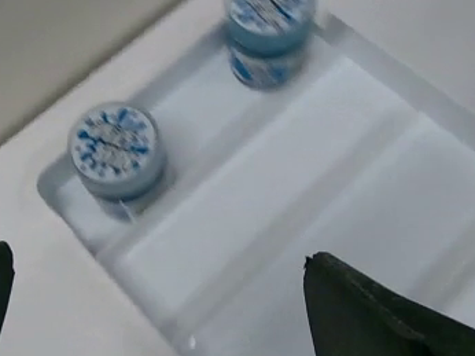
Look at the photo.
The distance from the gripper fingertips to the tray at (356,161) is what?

Distance is 29.1 centimeters.

